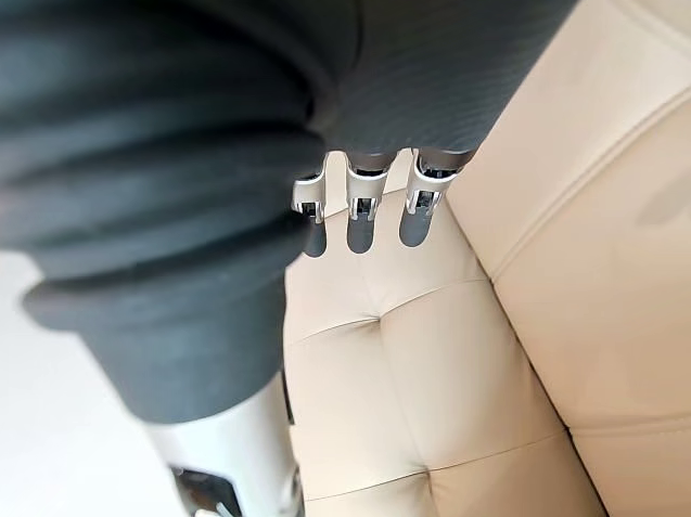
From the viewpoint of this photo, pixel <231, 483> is 64 millimetres away.
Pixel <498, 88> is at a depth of 75 millimetres.
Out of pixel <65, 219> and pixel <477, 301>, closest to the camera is pixel <65, 219>.
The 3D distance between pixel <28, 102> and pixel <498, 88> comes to 81 millimetres.
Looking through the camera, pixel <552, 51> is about 292 millimetres away.
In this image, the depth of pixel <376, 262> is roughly 543 millimetres.
